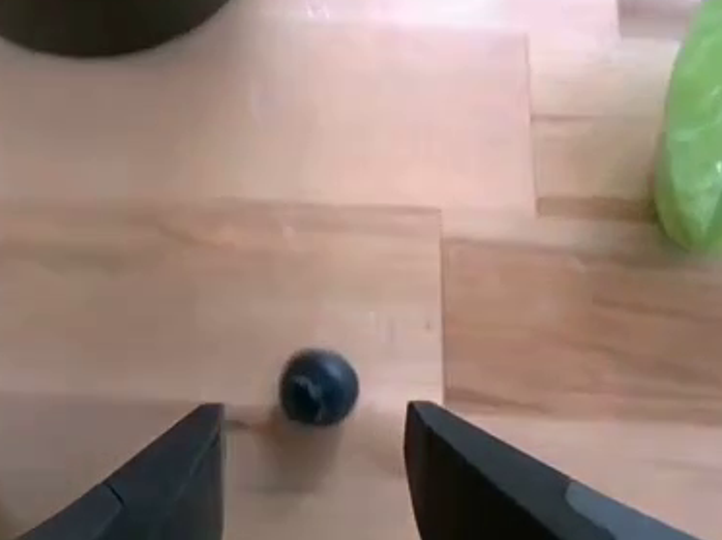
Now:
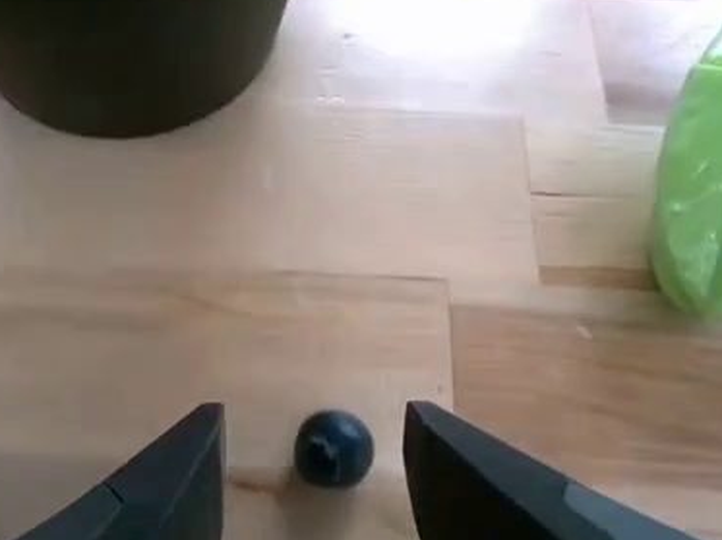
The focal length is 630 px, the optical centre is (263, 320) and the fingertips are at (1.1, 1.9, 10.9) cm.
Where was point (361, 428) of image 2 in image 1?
[346, 367]
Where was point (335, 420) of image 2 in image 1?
[320, 359]
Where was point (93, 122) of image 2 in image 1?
[68, 41]
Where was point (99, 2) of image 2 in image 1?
out of view
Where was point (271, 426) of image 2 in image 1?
[256, 364]
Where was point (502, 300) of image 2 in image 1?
[496, 234]
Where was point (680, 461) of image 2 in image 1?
[666, 396]
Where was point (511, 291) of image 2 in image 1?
[507, 223]
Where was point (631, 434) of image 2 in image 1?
[620, 370]
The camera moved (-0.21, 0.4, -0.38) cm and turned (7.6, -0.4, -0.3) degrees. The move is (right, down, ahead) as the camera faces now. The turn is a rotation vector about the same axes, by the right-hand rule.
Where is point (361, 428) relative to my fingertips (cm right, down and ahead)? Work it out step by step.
Same point in image 1: (346, 367)
Lens distortion: small
Corrected for the turn = (346, 367) rotated by (-7.6, 0.4, 0.3) degrees = (352, 453)
Shift in y = 453 - 428 = 25 px
Pixels from centre = 453 - 320 = 133 px
Depth = (focal length * move down - pixels from centre * move ahead) / shift = (630 * 0.4 - 133 * (-0.38)) / 25 = (252 - (-50.54)) / 25 = 302.54 / 25 = 12.1 cm
Right of the camera = (x - centre x) * depth / focal length = (361 - 263) * 12.1 / 630 = 1.9 cm
Down from the camera = (y - centre y) * depth / focal length = (428 - 320) * 12.1 / 630 = 2.1 cm
Offset = (right, down, depth) - fingertips = (1.9, 2.1, 12.1) - (1.1, 1.9, 10.9) = (0.8, 0.2, 1.2) cm
If I closed now, would that point be between the fingertips? maybe
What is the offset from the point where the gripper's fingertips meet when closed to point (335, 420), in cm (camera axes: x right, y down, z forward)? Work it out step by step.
Same point in image 1: (320, 359)
Lens distortion: small
Corrected for the turn = (320, 359) rotated by (-7.6, 0.4, 0.3) degrees = (325, 444)
Shift in y = 444 - 420 = 24 px
Pixels from centre = 444 - 320 = 124 px
Depth = (focal length * move down - pixels from centre * move ahead) / shift = (630 * 0.4 - 124 * (-0.38)) / 24 = (252 - (-47.12)) / 24 = 299.12 / 24 = 12.5 cm
Right of the camera = (x - centre x) * depth / focal length = (335 - 263) * 12.5 / 630 = 1.4 cm
Down from the camera = (y - centre y) * depth / focal length = (420 - 320) * 12.5 / 630 = 2.0 cm
Offset = (right, down, depth) - fingertips = (1.4, 2.0, 12.5) - (1.1, 1.9, 10.9) = (0.3, 0.1, 1.6) cm
If I closed now, would that point be between the fingertips? maybe
